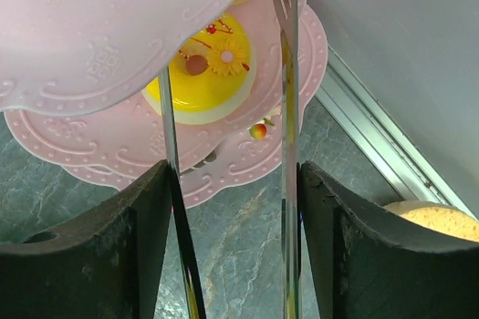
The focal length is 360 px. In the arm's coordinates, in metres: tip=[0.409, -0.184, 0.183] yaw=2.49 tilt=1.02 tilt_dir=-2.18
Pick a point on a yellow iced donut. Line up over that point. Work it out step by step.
Yellow iced donut: pixel (212, 71)
Going straight down, the gripper lands at: (249, 171)
Error right in the picture ≈ -0.014 m
Error up in the picture ≈ 0.052 m
Picture right, in the arm's axes = (cos(yaw), sin(yaw)) = (cos(2.49), sin(2.49)) = (-0.795, 0.606)
Picture up, in the arm's axes = (-sin(yaw), cos(yaw)) = (-0.606, -0.795)
Move = error right × picture right + error up × picture up = -0.014 × (-0.795, 0.606) + 0.052 × (-0.606, -0.795) = (-0.020, -0.050) m
Goal = tip + move = (0.409, -0.184) + (-0.020, -0.050) = (0.389, -0.234) m
Length of the move = √((-0.020)² + (-0.050)²) = 0.054 m
Lined up already (within 0.02 m)? 0.054 ≥ 0.02, so no
